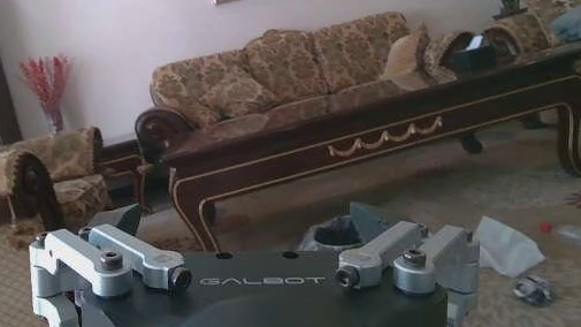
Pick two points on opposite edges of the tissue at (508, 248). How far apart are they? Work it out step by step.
Real size: about 13.1 cm
Endpoints: (497, 272), (517, 230)
Apparent size = sqrt((517 - 497)^2 + (272 - 230)^2) = 47 px
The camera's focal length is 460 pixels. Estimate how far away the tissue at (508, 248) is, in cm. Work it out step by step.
Distance from the camera = focal length * real size / apparent size = 460 * 13.1 / 47 = 128.2 cm
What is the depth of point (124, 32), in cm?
370.3
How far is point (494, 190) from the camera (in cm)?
190.0
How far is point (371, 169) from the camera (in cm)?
268.7
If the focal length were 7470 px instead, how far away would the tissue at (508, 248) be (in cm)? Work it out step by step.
Distance from the camera = focal length * real size / apparent size = 7470 * 13.1 / 47 = 2082.1 cm
